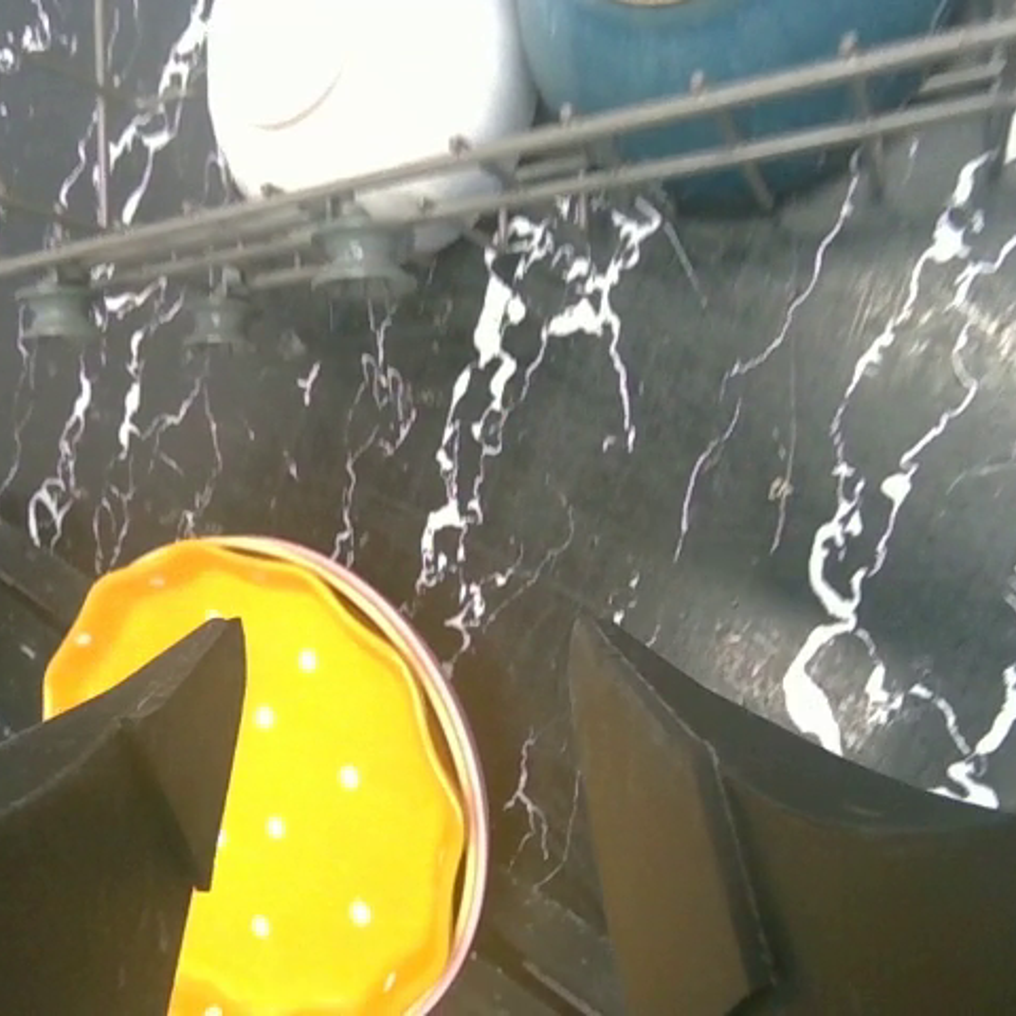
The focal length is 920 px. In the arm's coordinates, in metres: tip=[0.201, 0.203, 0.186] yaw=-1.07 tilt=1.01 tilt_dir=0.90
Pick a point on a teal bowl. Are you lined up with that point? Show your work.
Teal bowl: pixel (619, 51)
Spot straight below the gripper: (670, 578)
Error right in the image: about 0.010 m (as if seen from straight overhead; perspective puts the point's pixel left of the landing spot)
Error up in the image: about 0.136 m
Image right, in the arm's axes = (cos(yaw), sin(yaw)) = (cos(-1.07), sin(-1.07)) = (0.480, -0.877)
Image up, in the arm's axes = (-sin(yaw), cos(yaw)) = (0.877, 0.480)
Move = error right * image right + error up * image up = 0.010 * (0.480, -0.877) + 0.136 * (0.877, 0.480) = (0.124, 0.057) m
Goal = tip + move = (0.201, 0.203) + (0.124, 0.057) = (0.325, 0.260) m
Distance to move = sqrt(0.124^2 + 0.057^2) = 0.136 m
Lined up (within 0.02 m)? 0.136 >= 0.02, so no
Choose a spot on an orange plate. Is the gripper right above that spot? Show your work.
Orange plate: pixel (320, 926)
Spot straight below the gripper: (670, 578)
Error right in the image: about -0.126 m
Error up in the image: about -0.130 m
Image right, in the arm's axes = (cos(yaw), sin(yaw)) = (cos(-1.07), sin(-1.07)) = (0.480, -0.877)
Image up, in the arm's axes = (-sin(yaw), cos(yaw)) = (0.877, 0.480)
Move = error right * image right + error up * image up = -0.126 * (0.480, -0.877) + (-0.130) * (0.877, 0.480) = (-0.174, 0.048) m
Goal = tip + move = (0.201, 0.203) + (-0.174, 0.048) = (0.027, 0.251) m
Distance to move = sqrt((-0.174)^2 + 0.048^2) = 0.180 m
Lined up (within 0.02 m)? 0.180 >= 0.02, so no
